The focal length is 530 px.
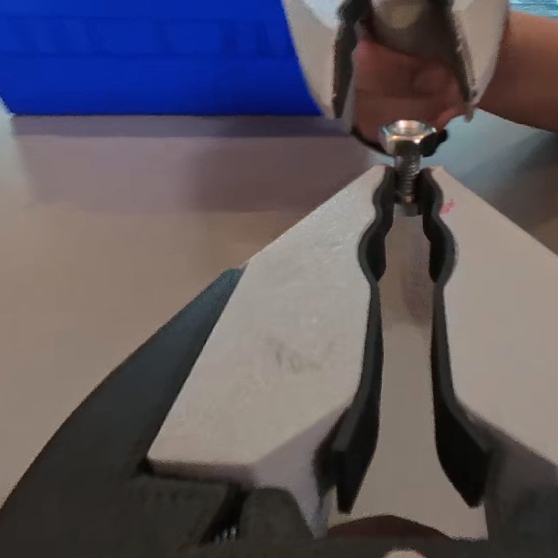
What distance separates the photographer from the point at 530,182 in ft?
1.075

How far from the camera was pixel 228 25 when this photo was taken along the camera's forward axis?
37.3 centimetres

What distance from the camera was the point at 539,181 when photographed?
0.326m

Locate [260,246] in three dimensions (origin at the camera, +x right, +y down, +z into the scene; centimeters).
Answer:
(-0.8, -2.0, 31.2)

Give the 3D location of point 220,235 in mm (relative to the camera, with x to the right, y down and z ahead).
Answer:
(-30, -27, 323)

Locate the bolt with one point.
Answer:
[406,182]

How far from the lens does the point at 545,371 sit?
0.232ft

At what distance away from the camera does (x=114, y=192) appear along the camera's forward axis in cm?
36.7

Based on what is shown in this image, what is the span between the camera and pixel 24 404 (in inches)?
10.12

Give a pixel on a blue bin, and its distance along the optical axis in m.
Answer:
(109, 32), 0.392 m

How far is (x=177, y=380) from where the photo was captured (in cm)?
8.2

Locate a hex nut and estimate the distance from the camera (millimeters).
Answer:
(406, 136), 129 millimeters

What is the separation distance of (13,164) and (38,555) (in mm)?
386

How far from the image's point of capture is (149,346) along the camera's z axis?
0.088 m
